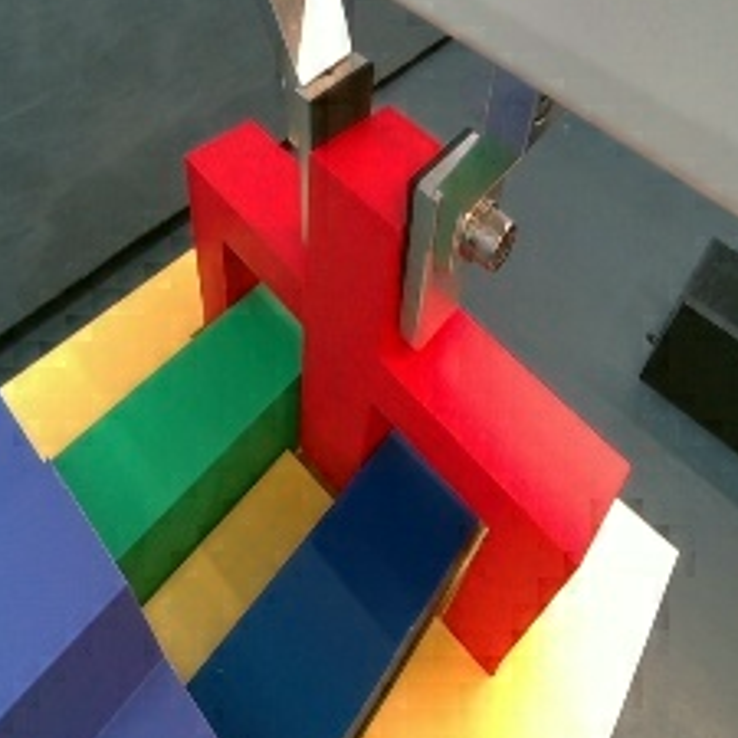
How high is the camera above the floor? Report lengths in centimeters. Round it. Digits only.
23
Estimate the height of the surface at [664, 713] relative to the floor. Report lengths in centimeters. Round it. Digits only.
0
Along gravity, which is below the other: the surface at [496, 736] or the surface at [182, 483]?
surface at [496, 736]
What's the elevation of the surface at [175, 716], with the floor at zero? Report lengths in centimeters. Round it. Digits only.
10
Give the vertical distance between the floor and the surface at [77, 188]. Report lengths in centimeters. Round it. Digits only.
4
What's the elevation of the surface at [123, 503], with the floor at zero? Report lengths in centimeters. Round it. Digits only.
8
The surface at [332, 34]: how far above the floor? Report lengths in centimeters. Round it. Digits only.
17
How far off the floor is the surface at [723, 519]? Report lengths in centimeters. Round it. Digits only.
0
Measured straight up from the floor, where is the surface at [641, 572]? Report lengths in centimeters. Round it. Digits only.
5
